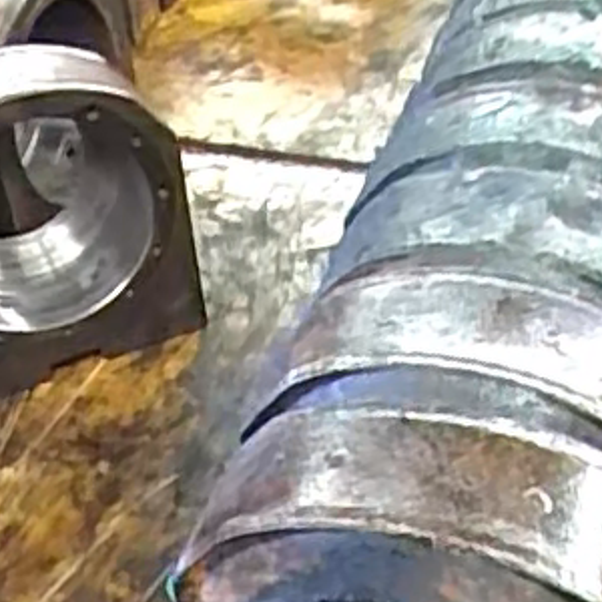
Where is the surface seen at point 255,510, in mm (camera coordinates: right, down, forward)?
(-20, 93, 502)

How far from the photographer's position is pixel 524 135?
2.268 ft

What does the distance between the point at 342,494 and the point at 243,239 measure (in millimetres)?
584

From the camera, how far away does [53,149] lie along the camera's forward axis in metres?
1.06

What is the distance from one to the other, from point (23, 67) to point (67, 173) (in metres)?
0.26

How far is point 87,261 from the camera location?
0.93 metres

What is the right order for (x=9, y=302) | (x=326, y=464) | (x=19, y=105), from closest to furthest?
(x=326, y=464) < (x=19, y=105) < (x=9, y=302)

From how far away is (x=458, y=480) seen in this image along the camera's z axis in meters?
0.48

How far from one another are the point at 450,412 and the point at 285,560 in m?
0.10

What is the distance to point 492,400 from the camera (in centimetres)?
52.0

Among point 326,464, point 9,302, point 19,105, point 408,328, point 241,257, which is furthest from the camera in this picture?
point 241,257

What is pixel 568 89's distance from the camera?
2.366 feet

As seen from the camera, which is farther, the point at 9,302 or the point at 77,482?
the point at 9,302

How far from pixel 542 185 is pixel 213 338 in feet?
1.20

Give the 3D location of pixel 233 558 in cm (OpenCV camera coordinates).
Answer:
(-2.9, 11.4, 49.9)

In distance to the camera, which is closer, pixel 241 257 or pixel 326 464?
pixel 326 464

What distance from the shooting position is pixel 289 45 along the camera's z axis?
4.395 feet

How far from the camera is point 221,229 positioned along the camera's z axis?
106.2cm

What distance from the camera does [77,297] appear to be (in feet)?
2.96

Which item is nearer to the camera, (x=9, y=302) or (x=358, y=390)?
(x=358, y=390)

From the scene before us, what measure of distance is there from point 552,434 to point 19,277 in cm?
56.4

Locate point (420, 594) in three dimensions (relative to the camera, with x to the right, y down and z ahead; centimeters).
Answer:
(4.7, 11.6, 45.0)

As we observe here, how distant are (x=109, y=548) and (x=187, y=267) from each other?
25.4cm
